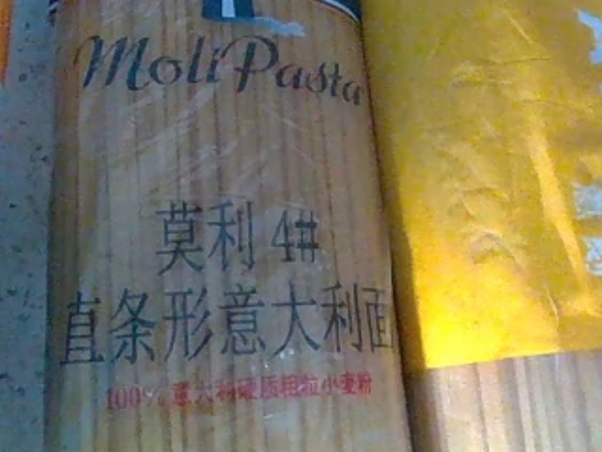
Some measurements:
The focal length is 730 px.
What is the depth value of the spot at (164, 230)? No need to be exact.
15 centimeters
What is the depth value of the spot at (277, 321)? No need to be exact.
15 centimeters
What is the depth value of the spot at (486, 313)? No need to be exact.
16 centimeters
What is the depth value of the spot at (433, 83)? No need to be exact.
18 centimeters
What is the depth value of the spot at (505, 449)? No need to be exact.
15 centimeters
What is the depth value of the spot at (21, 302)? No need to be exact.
17 centimeters
